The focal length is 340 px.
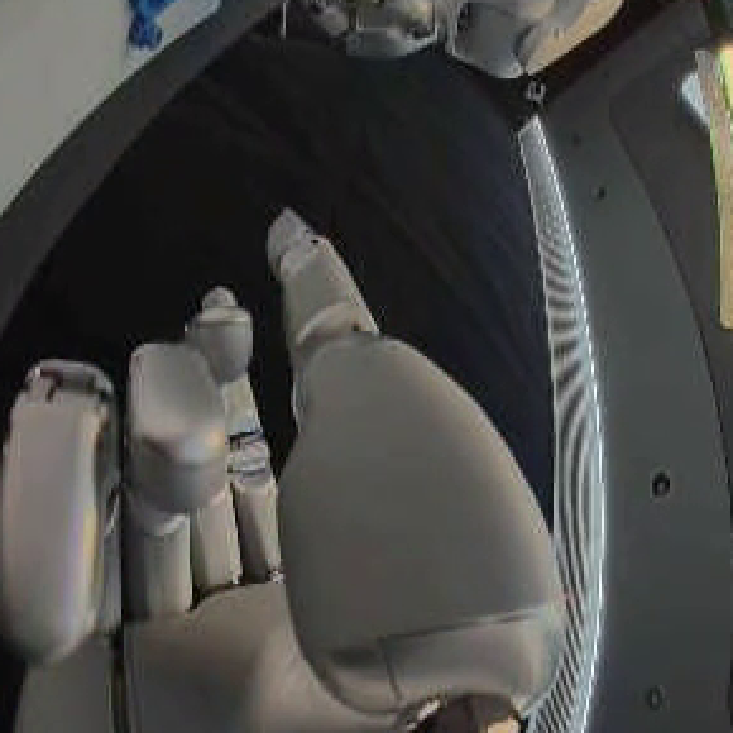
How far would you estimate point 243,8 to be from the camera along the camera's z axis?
36.4cm

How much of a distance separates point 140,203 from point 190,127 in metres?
0.250

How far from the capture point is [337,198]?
0.976m

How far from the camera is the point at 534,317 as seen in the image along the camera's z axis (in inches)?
68.25

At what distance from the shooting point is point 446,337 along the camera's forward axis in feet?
3.822

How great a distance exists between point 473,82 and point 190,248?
99.79 inches

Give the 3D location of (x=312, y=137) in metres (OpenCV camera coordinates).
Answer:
(-0.150, -0.576, 0.969)

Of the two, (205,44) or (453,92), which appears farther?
(453,92)

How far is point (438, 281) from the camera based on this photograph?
120.5cm

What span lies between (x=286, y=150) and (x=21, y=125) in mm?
880

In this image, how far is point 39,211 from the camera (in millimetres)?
171

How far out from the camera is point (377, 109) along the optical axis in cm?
124.6

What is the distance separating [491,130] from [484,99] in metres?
0.330

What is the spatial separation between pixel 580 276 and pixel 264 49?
6.032ft

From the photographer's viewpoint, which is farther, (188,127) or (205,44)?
(188,127)

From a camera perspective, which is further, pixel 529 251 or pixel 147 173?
pixel 529 251

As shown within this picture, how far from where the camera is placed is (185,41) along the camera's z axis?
270 mm

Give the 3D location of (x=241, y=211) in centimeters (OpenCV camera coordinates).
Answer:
(-29.6, -30.9, 75.9)

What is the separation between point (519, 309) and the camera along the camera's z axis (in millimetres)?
1624

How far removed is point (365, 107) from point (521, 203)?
1358mm

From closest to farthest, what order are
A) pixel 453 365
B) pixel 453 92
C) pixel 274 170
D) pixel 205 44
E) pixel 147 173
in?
pixel 205 44
pixel 147 173
pixel 274 170
pixel 453 365
pixel 453 92

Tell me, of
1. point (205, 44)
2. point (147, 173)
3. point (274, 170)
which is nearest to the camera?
point (205, 44)

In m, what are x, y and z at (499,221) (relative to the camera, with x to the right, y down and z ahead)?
(0.726, -0.615, 1.725)
